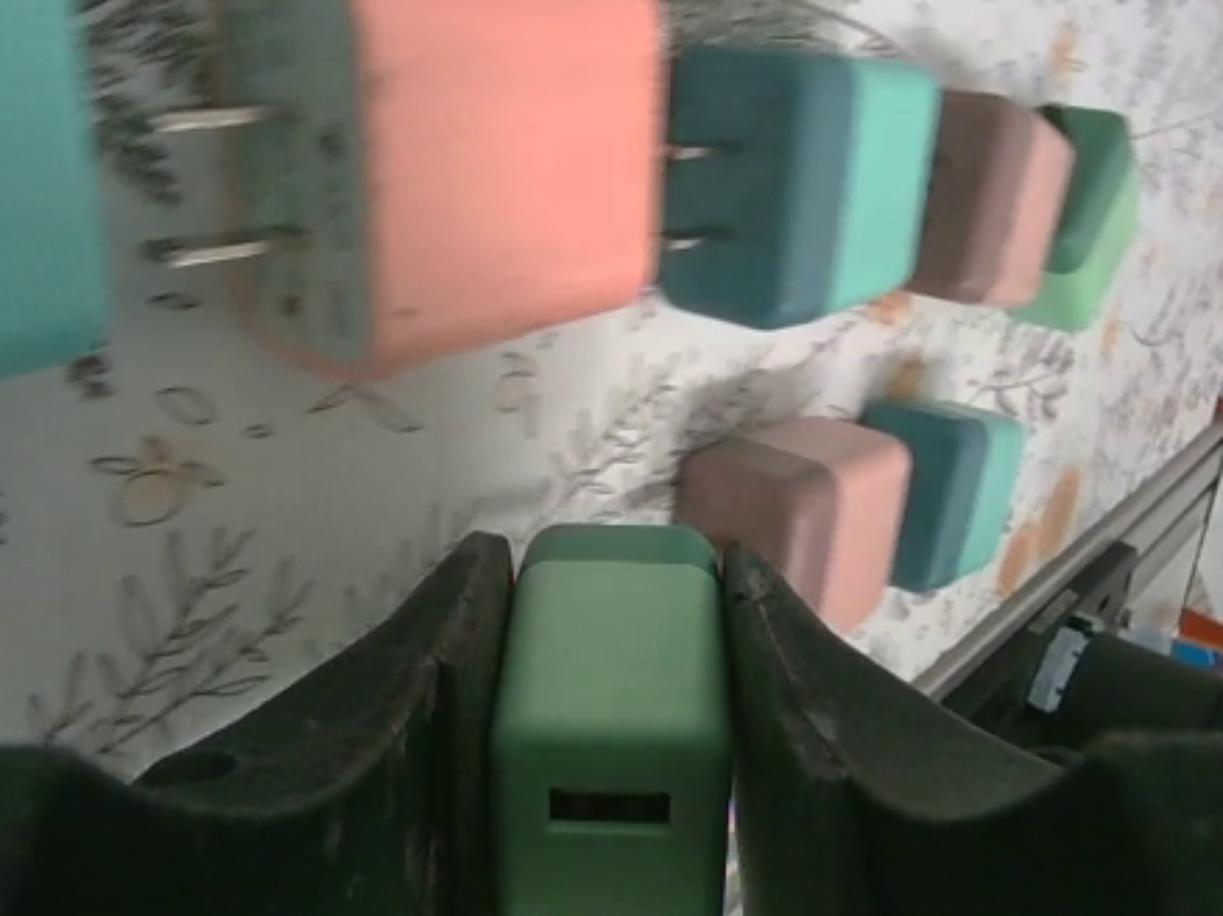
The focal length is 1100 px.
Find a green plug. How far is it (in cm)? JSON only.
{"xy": [607, 839], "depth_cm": 11.1}
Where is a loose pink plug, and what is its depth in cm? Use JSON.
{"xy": [462, 154], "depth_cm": 10.7}
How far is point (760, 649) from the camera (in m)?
0.10
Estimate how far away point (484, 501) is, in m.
0.16
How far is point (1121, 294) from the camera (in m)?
0.40
